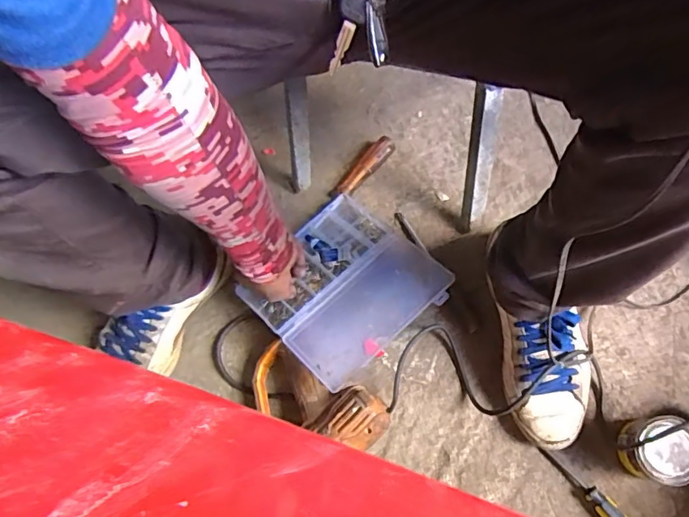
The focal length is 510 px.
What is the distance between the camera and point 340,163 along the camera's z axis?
31.12 inches

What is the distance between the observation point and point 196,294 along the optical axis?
0.676 metres

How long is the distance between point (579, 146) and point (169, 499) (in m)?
0.351

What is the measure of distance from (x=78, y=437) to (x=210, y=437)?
3.8 cm

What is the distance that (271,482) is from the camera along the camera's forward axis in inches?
5.99

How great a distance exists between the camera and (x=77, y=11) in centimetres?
28.6

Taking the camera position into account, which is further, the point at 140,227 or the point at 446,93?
the point at 446,93

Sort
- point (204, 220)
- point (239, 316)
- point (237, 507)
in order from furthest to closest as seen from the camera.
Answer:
point (239, 316) > point (204, 220) > point (237, 507)

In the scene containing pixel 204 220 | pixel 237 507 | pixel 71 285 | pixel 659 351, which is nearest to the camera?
pixel 237 507

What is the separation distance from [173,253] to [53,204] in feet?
0.575

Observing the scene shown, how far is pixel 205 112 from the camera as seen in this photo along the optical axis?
1.272 feet

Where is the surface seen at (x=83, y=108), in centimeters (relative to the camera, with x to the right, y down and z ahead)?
(-15.0, -8.6, 33.1)

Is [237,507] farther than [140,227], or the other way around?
[140,227]

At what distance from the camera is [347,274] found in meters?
0.678

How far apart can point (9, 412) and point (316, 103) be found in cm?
71.1

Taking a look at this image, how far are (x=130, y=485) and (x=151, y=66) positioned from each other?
0.263 metres

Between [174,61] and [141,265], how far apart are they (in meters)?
0.286

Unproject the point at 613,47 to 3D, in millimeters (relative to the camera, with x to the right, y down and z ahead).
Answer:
(160, -125, 298)

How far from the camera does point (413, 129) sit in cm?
78.2

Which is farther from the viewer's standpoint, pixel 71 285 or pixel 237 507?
pixel 71 285

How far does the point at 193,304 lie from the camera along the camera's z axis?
685 mm

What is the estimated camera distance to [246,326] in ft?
2.377

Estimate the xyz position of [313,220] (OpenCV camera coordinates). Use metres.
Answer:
(-0.041, -0.051, 0.746)
